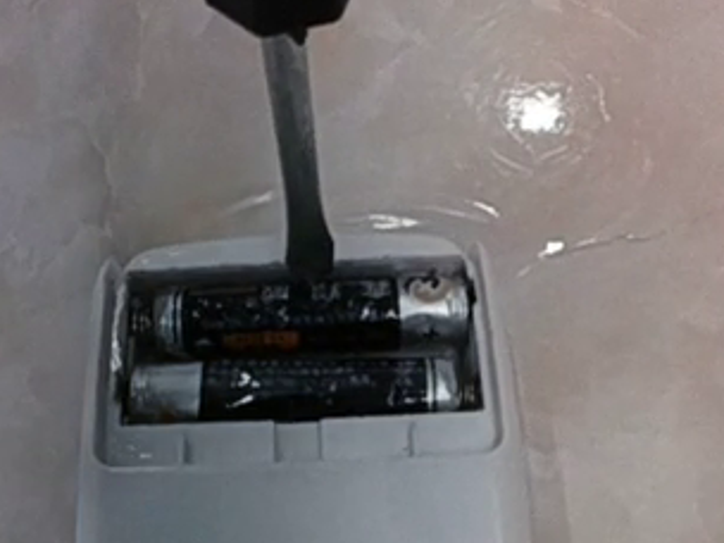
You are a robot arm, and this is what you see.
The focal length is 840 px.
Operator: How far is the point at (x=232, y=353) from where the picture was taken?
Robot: That's 108 mm.
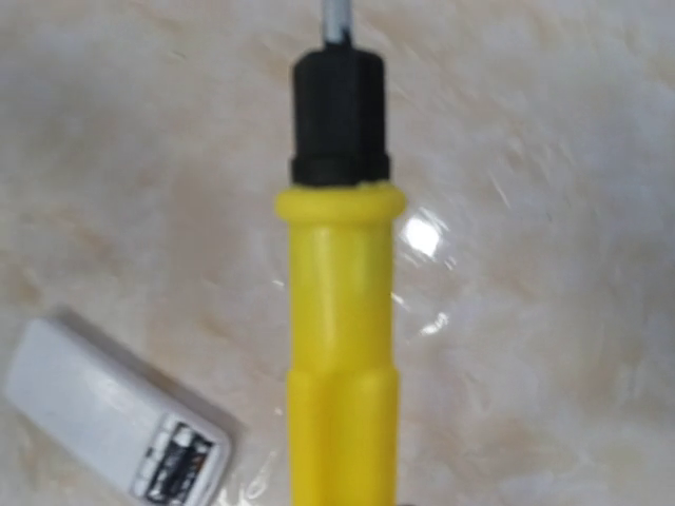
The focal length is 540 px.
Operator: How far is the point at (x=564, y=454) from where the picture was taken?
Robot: That's 217 mm.
